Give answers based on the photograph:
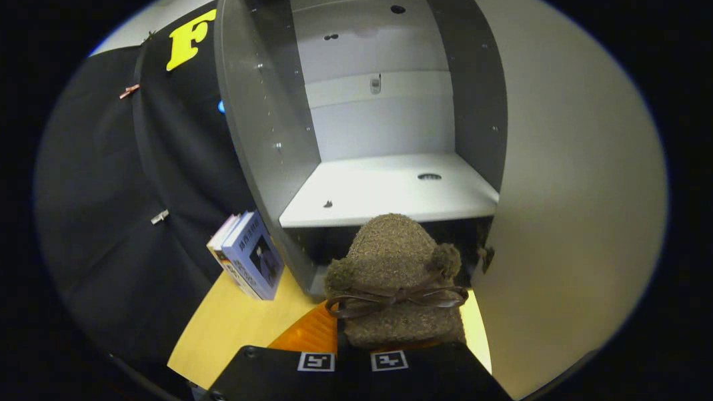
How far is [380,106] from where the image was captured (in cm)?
45.8

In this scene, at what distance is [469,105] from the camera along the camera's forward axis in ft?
1.094

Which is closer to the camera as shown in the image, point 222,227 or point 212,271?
point 222,227

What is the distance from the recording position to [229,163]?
70.0 cm

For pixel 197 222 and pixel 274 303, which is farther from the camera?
pixel 197 222

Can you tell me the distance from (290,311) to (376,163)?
480mm

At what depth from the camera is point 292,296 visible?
536 mm

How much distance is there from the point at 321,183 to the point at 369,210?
15.1 cm

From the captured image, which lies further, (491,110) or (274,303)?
(274,303)

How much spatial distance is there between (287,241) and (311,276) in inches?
5.31

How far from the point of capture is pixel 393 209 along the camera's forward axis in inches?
11.75

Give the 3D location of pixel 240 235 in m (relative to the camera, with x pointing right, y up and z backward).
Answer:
(-0.267, -0.091, -0.448)

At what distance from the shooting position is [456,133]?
45.6 centimetres

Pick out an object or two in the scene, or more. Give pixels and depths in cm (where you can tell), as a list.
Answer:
- open shoe cabinet (268,129): 30.2 cm
- fuzzy brown shoe (396,275)
- tabletop (227,329): 42.5 cm
- white shelf (389,191): 35.0 cm

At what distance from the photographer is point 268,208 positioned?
0.973 ft

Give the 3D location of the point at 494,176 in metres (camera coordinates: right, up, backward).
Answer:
(0.219, 0.045, -0.296)

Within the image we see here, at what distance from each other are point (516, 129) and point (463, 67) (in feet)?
0.700

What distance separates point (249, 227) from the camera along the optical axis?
49.1cm
